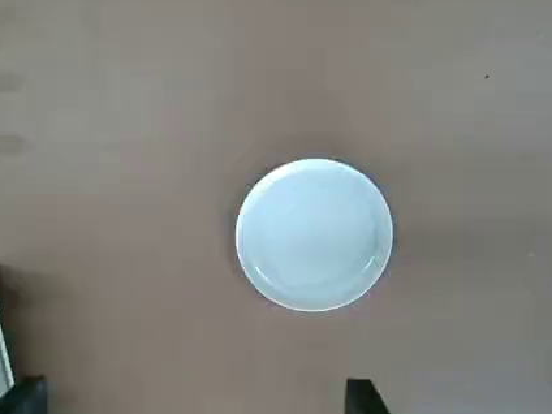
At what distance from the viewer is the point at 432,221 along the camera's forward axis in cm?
62.9

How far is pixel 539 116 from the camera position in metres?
0.62

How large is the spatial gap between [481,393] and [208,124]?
48.5cm

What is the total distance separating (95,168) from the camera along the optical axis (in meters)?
0.60

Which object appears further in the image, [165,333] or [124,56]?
[165,333]

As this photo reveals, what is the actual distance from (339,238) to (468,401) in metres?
0.28

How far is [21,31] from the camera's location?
57.0cm

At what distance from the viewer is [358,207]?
611 mm

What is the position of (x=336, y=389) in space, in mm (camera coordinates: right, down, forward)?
(77, 236, 655)

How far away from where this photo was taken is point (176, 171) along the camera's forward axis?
0.60 metres

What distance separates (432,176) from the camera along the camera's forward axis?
0.62m

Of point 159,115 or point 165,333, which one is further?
point 165,333

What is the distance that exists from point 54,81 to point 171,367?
0.39m

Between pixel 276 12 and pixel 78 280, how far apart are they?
403mm

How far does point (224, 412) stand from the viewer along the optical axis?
65.2 cm

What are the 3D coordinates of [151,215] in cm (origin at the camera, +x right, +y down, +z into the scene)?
(-15.3, 1.0, 61.0)

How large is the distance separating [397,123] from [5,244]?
50.3 centimetres

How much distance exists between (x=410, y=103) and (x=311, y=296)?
256 millimetres

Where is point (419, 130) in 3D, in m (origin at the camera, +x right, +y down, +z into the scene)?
(0.167, -0.089, 0.612)

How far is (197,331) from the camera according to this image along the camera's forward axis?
634 millimetres
